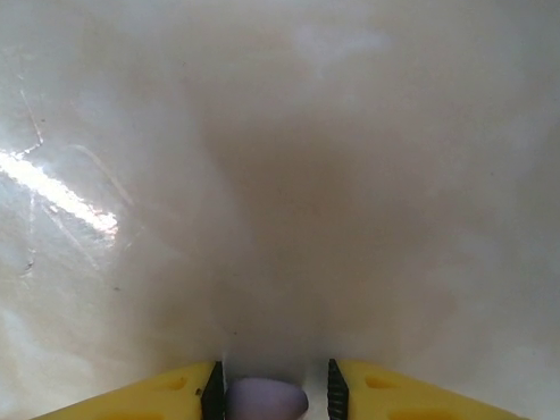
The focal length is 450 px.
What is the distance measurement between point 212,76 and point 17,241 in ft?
0.150

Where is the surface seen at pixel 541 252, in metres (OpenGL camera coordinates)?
(0.051, -0.008, -0.087)

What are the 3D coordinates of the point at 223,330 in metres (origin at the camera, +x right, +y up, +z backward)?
(-0.011, -0.024, -0.088)

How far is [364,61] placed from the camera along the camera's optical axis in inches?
2.86

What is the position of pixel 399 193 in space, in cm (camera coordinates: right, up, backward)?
(2.1, 0.3, -8.1)

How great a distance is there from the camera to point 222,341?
0.291ft

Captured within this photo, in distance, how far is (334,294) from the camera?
87 millimetres

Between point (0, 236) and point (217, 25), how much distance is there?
0.053 metres

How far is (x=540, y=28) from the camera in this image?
73mm

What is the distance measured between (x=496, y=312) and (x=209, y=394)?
59 millimetres

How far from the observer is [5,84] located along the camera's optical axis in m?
0.070

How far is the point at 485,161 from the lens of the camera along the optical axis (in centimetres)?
8.0

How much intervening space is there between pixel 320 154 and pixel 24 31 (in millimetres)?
51

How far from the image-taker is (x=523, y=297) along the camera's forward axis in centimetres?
9.0

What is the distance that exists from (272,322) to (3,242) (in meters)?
0.051

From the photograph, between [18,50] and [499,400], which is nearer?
[18,50]

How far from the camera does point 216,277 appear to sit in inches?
3.31

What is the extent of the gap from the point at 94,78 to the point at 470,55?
61mm

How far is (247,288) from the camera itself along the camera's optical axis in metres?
0.085

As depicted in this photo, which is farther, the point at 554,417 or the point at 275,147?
the point at 554,417
